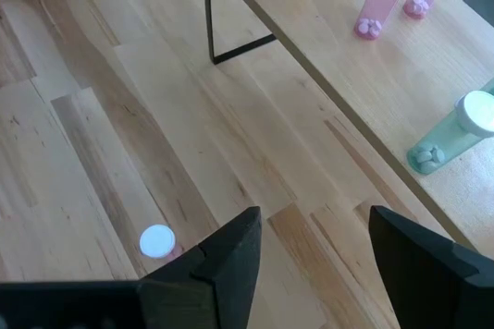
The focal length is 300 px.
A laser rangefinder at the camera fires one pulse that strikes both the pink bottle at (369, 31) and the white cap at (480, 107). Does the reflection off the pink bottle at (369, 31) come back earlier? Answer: No.
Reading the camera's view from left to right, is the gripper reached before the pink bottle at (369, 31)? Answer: Yes.
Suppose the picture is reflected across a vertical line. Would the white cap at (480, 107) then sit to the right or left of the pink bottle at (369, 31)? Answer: Left.
